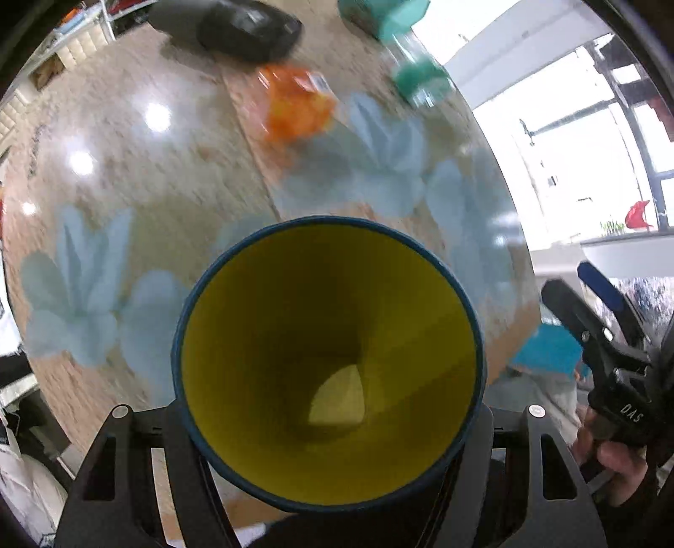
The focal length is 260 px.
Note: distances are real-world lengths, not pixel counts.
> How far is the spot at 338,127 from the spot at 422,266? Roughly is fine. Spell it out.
Twenty-one centimetres
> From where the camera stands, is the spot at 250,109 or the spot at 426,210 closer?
The spot at 250,109
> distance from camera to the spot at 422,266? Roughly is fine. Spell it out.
Eight centimetres
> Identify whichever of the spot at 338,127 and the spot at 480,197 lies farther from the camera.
The spot at 480,197
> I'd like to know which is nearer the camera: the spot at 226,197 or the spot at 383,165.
The spot at 226,197
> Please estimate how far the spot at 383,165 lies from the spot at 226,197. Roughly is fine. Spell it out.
Fifteen centimetres
